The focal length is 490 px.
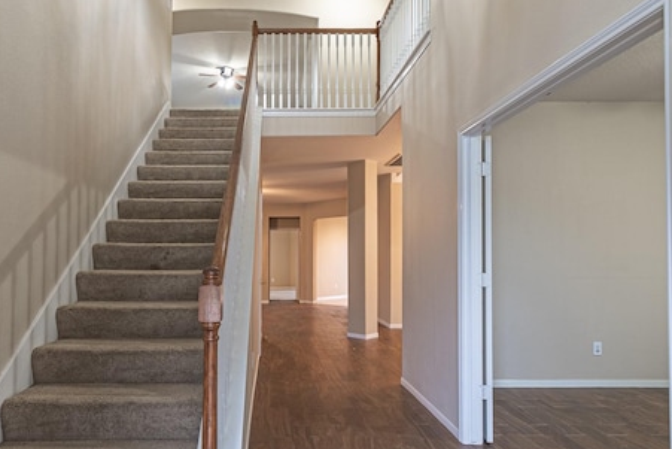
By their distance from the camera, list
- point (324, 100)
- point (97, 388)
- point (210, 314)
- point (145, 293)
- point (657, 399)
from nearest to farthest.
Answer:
point (210, 314), point (97, 388), point (145, 293), point (657, 399), point (324, 100)

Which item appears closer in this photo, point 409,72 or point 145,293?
point 145,293

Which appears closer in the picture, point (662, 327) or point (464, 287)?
point (464, 287)

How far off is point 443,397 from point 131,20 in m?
4.05

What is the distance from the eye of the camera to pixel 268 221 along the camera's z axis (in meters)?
13.1

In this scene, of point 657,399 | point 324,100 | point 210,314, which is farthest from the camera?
point 324,100

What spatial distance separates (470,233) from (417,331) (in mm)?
1318

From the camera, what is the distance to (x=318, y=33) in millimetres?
6284

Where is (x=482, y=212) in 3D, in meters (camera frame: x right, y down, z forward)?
(0.97, -0.07, 3.23)

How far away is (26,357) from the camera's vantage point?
2.39 metres

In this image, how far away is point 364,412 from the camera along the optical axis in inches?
148

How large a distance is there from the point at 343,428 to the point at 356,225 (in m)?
4.43

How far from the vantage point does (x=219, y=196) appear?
4018 mm

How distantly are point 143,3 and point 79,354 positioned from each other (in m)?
3.59

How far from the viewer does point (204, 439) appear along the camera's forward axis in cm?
158

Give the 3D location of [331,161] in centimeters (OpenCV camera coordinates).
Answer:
(-7, -97, 773)

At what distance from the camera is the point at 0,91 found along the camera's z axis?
89.3 inches

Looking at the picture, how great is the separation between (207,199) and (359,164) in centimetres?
390

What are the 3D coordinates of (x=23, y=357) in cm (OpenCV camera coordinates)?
(-154, 65, 236)

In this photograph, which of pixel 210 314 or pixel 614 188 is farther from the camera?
pixel 614 188

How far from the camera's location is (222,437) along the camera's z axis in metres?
1.93

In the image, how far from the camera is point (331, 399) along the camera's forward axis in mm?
4117

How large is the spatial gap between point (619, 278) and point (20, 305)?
15.9 feet
